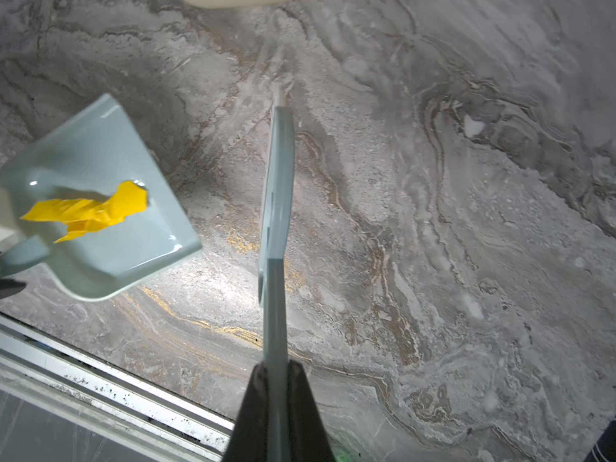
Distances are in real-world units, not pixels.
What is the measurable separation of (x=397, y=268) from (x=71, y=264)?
1.034 ft

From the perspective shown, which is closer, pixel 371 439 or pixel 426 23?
pixel 426 23

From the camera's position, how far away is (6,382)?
31.0 centimetres

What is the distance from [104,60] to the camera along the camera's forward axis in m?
0.26

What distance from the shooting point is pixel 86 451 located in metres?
0.33

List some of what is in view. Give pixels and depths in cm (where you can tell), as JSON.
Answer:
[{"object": "pale blue dustpan", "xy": [99, 151], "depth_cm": 20.0}, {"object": "aluminium rail", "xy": [86, 380], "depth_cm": 32.0}, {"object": "pale blue brush", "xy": [276, 195]}]

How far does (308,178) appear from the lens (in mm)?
296

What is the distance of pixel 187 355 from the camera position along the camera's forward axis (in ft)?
1.06

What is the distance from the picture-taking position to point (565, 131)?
0.30 meters

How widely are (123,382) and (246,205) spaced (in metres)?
0.26

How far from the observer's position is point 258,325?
1.054 feet

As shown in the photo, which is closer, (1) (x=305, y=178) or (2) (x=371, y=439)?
(1) (x=305, y=178)

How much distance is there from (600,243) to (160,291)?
47.4cm

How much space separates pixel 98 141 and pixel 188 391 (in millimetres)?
284

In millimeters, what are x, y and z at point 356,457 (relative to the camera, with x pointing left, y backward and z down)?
(-57, -358, 259)

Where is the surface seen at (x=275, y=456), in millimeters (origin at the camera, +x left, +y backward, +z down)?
(9, -71, 52)

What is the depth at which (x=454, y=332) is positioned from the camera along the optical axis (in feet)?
1.10

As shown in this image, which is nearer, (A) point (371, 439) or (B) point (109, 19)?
(B) point (109, 19)
